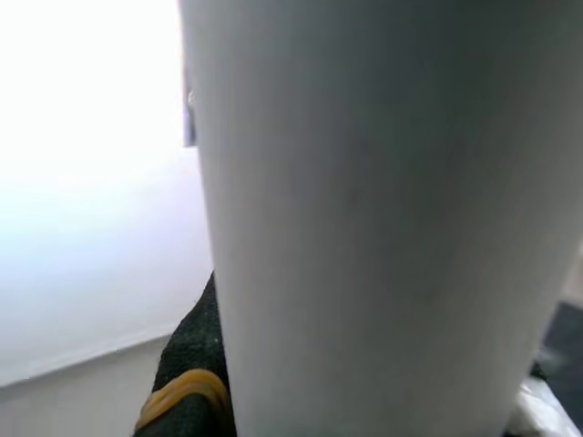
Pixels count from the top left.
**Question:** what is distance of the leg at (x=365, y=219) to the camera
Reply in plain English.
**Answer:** Along the camera's viewing axis, the leg at (x=365, y=219) is 5 cm out.

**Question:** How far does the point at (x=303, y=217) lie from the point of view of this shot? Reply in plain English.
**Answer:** Measured from the camera, the point at (x=303, y=217) is 5 cm away.

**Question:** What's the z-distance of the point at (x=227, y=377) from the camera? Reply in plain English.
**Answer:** Measured from the camera, the point at (x=227, y=377) is 7 cm away.

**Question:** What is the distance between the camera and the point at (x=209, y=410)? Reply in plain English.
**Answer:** The camera sees the point at (x=209, y=410) at a depth of 6 cm.

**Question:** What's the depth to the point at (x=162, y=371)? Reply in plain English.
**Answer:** Judging by eye, the point at (x=162, y=371) is 6 cm from the camera.

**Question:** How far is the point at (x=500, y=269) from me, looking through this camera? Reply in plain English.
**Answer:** The range from the camera to the point at (x=500, y=269) is 5 cm.

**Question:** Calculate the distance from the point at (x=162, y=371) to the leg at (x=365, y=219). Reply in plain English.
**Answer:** The straight-line distance between the point at (x=162, y=371) and the leg at (x=365, y=219) is 5 cm.

